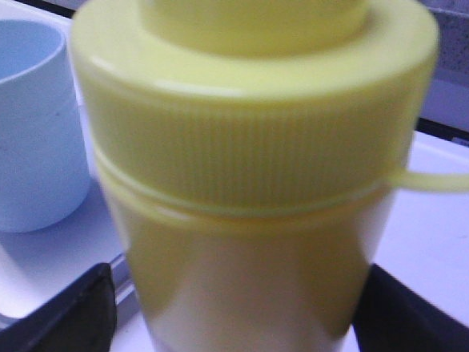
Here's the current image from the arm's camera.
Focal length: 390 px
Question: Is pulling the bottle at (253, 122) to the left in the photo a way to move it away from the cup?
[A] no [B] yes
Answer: A

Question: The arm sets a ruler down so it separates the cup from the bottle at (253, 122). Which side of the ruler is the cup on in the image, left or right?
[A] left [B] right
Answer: A

